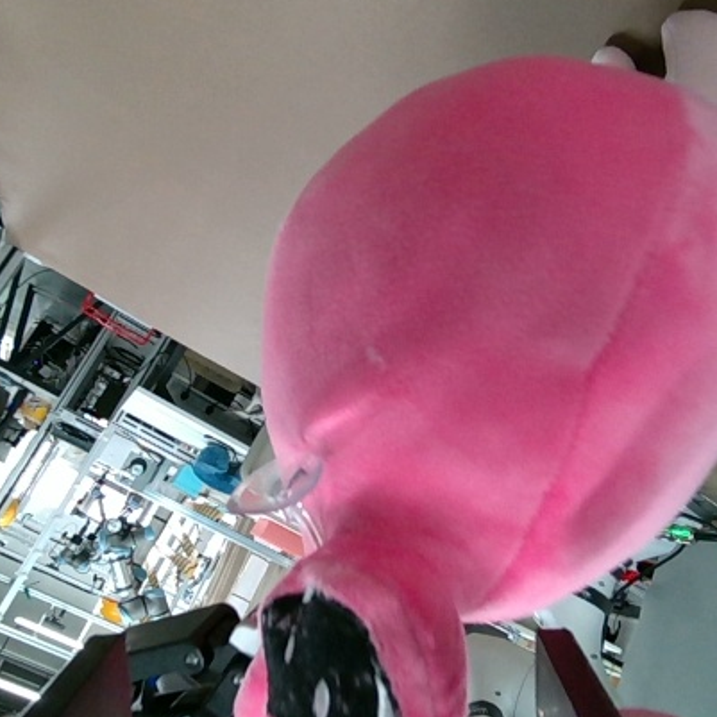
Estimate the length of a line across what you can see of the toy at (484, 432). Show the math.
True span ≈ 13.2 cm
Endpoints: (274, 255), (627, 553)
Span in pixels = sqrt((627 - 274)^2 + (553 - 255)^2) = 462 px
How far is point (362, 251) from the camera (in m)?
0.188
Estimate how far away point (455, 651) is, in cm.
14.5
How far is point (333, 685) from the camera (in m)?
0.143
